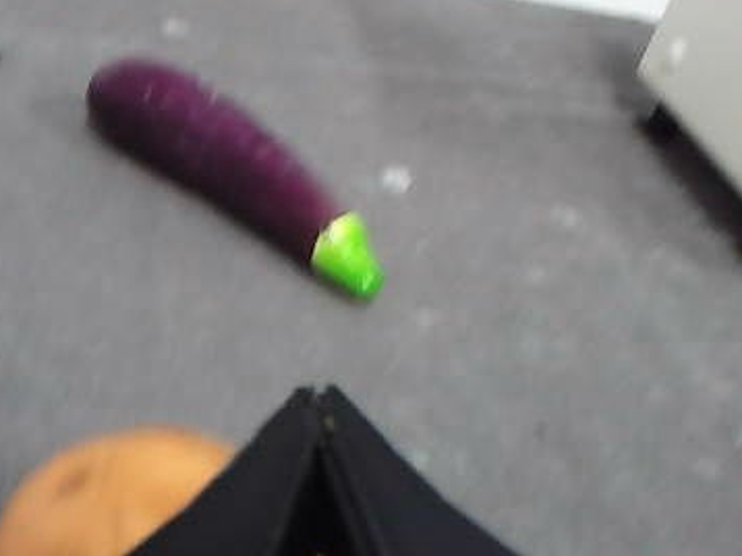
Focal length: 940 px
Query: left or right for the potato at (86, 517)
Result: left
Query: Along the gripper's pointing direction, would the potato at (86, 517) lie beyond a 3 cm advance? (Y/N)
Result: Y
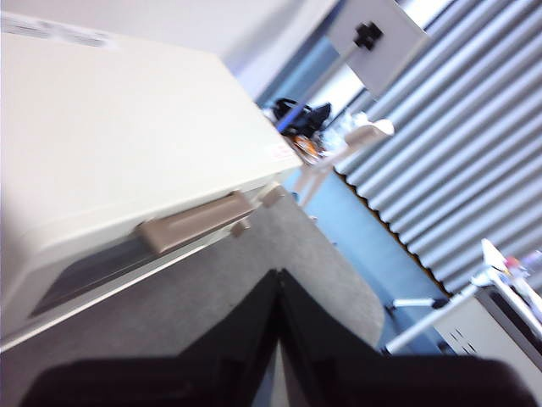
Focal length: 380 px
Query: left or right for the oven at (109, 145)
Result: left
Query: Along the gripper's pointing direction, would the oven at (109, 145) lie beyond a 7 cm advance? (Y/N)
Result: Y
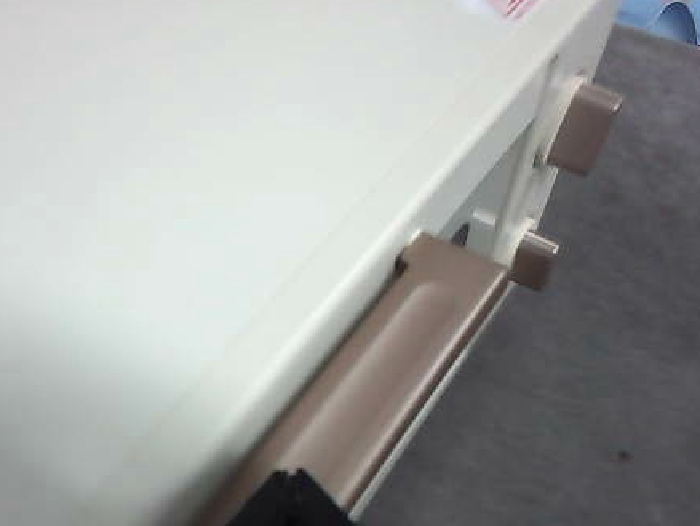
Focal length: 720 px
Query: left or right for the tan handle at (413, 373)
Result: right
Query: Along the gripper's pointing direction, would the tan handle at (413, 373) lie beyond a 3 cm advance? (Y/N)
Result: Y
